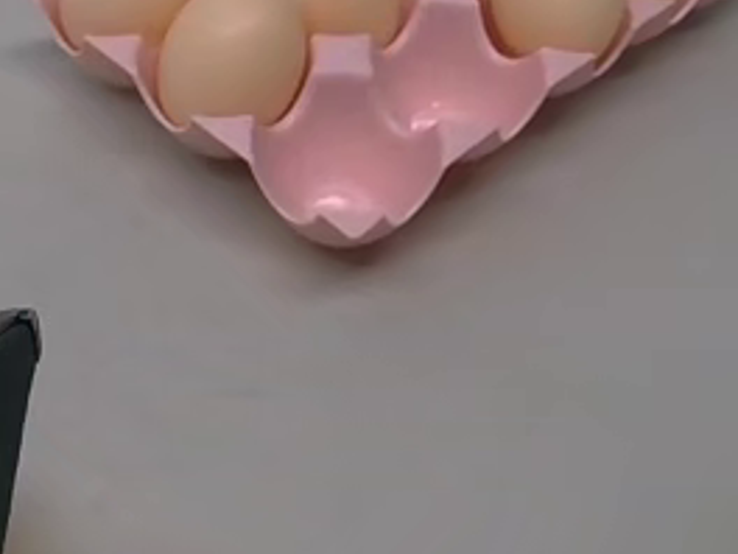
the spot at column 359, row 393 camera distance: 24 centimeters
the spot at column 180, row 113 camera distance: 27 centimeters
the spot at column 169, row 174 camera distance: 29 centimeters
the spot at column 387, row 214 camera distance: 27 centimeters
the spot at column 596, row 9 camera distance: 31 centimeters
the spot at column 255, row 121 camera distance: 27 centimeters
